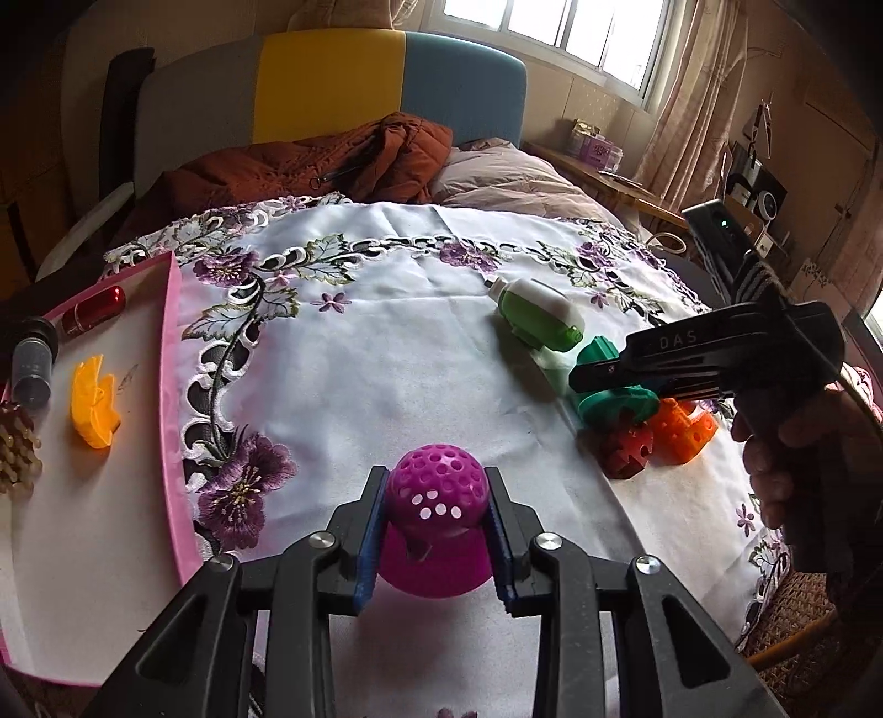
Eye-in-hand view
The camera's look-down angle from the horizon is 44°.
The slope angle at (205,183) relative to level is 14°.
